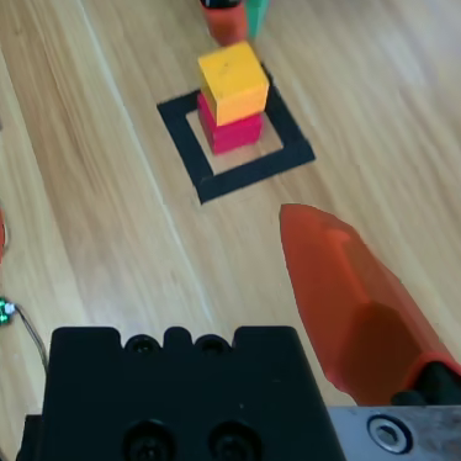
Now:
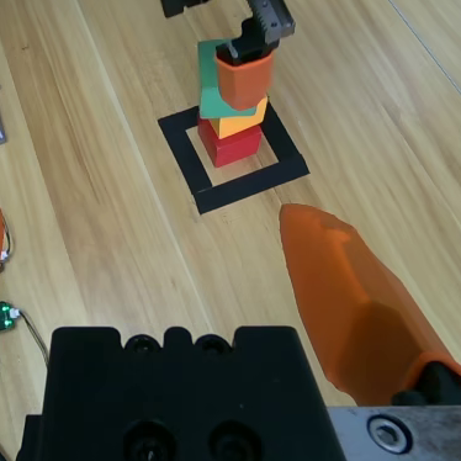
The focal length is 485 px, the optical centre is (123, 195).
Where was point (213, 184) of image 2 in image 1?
[215, 172]
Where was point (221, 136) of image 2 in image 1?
[220, 122]
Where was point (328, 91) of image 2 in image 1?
[336, 72]
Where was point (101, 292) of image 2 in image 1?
[99, 286]
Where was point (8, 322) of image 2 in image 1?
[3, 317]
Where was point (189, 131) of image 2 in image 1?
[189, 116]
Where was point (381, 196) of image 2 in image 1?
[392, 183]
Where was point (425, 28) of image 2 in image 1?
[442, 2]
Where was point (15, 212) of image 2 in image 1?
[10, 204]
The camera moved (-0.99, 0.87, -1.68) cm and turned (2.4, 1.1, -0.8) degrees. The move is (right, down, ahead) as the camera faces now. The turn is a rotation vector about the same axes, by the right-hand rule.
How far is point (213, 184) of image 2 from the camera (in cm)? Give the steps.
In image 1: (215, 172)
Lens distortion: small
With the camera's turn undone = (215, 172) rotated by (-2.4, -1.1, 0.8) degrees = (205, 194)
Parallax in y = 194 − 184 = 10 px
Pixels from centre = 194 − 195 = -1 px
Depth = (focal length × move down − pixels from centre × move ahead) / parallax = (485 × 0.87 − (-1) × (-1.68)) / 10 = (421.95 − 1.68) / 10 = 420.27 / 10 = 42.0 cm
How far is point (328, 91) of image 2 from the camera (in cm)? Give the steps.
In image 1: (336, 72)
Lens distortion: small
With the camera's turn undone = (336, 72) rotated by (-2.4, -1.1, 0.8) degrees = (325, 97)
Parallax in y = 97 − 91 = 6 px, too small to triangulate
Depth ≈ 44.2 cm
